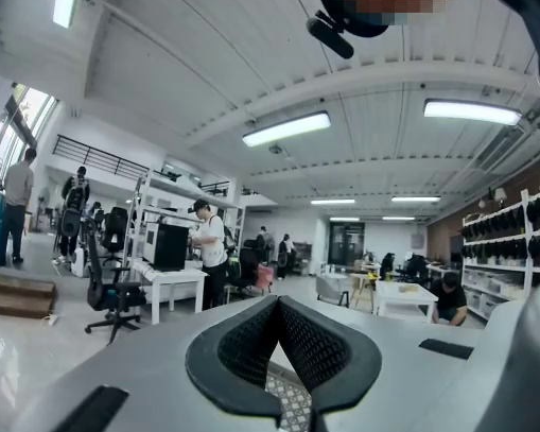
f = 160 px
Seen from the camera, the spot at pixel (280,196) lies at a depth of 17.4 feet.
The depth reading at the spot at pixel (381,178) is 10.7 feet.
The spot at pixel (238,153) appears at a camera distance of 10.3 feet.
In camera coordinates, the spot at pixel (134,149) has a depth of 19.3 feet.
